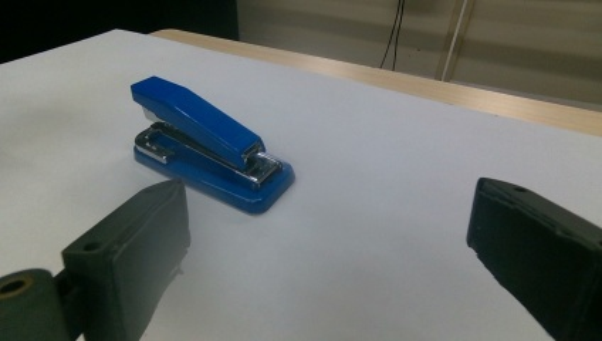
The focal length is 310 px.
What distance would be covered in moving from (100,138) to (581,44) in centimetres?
147.4

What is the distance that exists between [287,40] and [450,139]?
1.417 metres

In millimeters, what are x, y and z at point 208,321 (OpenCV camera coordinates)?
(-46, 76, 153)

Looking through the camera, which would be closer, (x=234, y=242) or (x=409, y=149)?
(x=234, y=242)

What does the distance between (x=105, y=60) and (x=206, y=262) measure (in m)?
0.386

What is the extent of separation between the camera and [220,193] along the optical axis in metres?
0.211

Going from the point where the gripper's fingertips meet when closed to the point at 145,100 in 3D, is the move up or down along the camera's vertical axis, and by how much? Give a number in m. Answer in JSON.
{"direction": "up", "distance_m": 0.058}

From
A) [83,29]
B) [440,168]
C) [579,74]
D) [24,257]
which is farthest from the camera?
[579,74]

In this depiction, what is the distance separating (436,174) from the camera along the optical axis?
23.3 cm

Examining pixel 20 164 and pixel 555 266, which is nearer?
pixel 555 266

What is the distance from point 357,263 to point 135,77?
35.3cm

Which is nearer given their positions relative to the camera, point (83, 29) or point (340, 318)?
point (340, 318)

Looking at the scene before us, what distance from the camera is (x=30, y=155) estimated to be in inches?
10.26

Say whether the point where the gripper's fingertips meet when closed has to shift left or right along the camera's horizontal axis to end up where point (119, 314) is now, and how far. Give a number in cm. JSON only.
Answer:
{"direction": "left", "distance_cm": 4.4}

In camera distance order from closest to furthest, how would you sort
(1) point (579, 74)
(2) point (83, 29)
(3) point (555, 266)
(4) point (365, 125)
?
1. (3) point (555, 266)
2. (4) point (365, 125)
3. (2) point (83, 29)
4. (1) point (579, 74)

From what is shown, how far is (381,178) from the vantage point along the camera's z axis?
0.231 metres

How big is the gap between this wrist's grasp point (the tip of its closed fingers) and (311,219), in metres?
0.093

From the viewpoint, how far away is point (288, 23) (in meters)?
1.470

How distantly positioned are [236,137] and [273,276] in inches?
3.66

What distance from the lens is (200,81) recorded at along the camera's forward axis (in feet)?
1.192

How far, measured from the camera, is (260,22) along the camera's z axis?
60.33 inches

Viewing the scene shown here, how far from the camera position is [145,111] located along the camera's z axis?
9.63 inches

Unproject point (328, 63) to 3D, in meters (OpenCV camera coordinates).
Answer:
(0.042, -0.158, 0.457)

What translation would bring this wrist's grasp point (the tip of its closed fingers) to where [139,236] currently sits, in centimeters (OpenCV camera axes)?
(-4.4, 0.8, -4.6)

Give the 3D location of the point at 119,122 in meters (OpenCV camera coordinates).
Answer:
(-0.175, -0.046, 0.297)

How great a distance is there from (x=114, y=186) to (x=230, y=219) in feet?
0.324

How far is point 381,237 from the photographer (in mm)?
189
